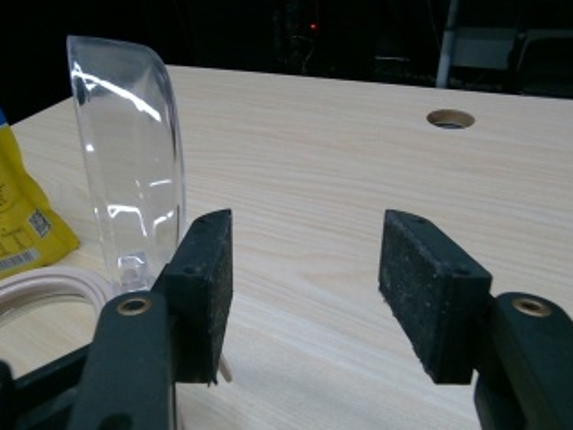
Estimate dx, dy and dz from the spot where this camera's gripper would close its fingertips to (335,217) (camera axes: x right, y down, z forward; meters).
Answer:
(0.035, -0.004, 0.207)

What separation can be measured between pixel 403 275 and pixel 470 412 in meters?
0.151

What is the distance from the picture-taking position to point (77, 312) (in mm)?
262

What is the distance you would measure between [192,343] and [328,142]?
0.363 metres

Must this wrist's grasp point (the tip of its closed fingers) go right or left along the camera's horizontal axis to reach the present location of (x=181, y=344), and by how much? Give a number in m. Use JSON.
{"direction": "left", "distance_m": 0.025}

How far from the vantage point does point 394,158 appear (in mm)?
383

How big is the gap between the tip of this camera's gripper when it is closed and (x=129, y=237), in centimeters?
7.0

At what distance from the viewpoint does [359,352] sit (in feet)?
0.741

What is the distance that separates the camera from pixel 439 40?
1.723 m

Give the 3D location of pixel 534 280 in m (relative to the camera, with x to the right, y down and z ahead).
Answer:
(0.161, 0.043, 0.257)

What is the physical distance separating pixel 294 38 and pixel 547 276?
6.168 ft

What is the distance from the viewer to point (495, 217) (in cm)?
30.6

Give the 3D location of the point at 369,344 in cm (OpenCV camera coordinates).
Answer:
(4.9, 7.6, 22.9)

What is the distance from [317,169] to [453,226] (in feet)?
0.444

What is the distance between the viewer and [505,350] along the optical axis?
0.062 metres

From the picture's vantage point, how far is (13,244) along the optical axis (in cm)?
27.3

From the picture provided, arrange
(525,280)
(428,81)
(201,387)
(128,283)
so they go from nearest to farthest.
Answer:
(128,283) < (201,387) < (525,280) < (428,81)

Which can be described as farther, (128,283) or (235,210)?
(235,210)

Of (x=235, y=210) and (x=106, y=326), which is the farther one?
(x=235, y=210)

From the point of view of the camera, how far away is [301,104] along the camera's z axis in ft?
1.632

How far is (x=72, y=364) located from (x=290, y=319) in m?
0.190

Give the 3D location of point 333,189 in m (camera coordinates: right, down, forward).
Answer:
(0.042, -0.023, 0.351)

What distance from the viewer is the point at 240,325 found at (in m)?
0.246

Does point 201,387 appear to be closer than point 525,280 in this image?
Yes

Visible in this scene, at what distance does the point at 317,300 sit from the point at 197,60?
1527 mm

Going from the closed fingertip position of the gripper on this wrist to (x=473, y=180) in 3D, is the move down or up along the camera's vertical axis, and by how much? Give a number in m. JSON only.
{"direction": "up", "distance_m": 0.037}

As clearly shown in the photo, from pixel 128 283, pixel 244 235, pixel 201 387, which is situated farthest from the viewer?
pixel 244 235
